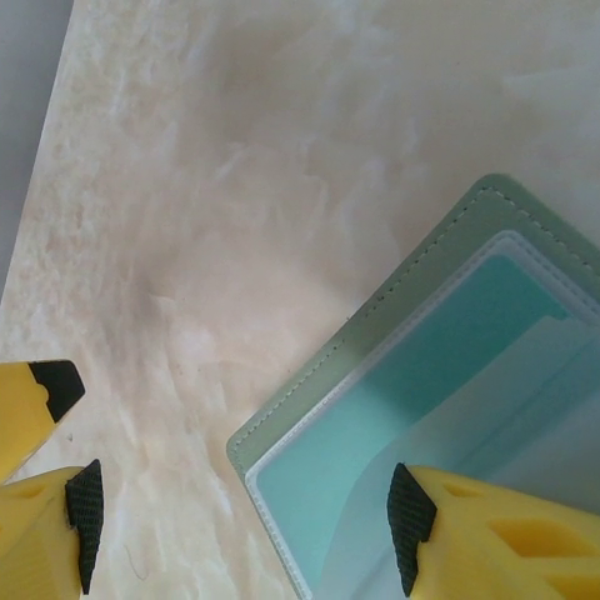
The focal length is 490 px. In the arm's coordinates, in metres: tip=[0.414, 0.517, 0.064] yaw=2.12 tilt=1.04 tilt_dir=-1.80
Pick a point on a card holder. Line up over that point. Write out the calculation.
Card holder: pixel (504, 281)
Spot straight below the gripper: (360, 473)
Error right in the picture ≈ 0.036 m
Error up in the picture ≈ 0.040 m
Picture right, in the arm's axes = (cos(yaw), sin(yaw)) = (cos(2.12), sin(2.12)) = (-0.522, 0.853)
Picture up, in the arm's axes = (-sin(yaw), cos(yaw)) = (-0.853, -0.522)
Move = error right · picture right + error up · picture up = 0.036 · (-0.522, 0.853) + 0.040 · (-0.853, -0.522) = (-0.053, 0.010) m
Goal = tip + move = (0.414, 0.517) + (-0.053, 0.010) = (0.361, 0.527) m
Distance to move = √((-0.053)² + 0.010²) = 0.054 m
Lined up before moving (within 0.02 m)? 0.054 ≥ 0.02, so no
